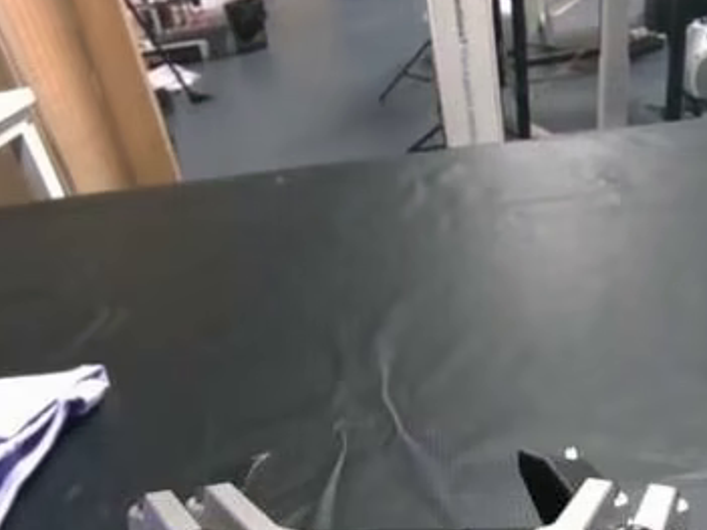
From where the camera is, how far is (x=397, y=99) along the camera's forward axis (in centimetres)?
341.9

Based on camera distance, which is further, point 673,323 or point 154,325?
point 154,325

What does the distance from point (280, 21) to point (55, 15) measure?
3.786 metres

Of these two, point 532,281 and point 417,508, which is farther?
point 532,281

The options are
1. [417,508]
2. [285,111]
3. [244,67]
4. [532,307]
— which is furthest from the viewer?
[244,67]

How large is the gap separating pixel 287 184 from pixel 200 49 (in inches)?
189.32

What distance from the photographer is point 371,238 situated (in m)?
0.505

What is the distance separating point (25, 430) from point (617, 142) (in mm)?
491

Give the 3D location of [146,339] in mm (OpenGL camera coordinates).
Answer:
(-139, -50, -446)

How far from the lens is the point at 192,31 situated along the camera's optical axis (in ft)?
16.805

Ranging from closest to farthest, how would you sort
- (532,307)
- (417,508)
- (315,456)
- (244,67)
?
(417,508), (315,456), (532,307), (244,67)

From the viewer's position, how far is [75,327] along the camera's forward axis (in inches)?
18.79

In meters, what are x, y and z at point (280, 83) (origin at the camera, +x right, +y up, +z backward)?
(-0.438, 1.094, -4.114)

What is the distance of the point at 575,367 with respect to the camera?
34.2cm

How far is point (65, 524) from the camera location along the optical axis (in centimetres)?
31.6

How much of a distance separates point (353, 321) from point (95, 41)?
7.287 ft

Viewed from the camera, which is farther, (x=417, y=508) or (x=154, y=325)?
(x=154, y=325)

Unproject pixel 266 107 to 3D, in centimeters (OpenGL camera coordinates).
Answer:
(-47.9, 86.6, -375.6)

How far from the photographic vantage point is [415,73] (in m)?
3.752

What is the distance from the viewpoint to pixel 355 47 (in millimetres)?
4545

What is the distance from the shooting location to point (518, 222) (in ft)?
1.584

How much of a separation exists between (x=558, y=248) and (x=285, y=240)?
21.0cm

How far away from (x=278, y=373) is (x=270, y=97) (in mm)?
3680
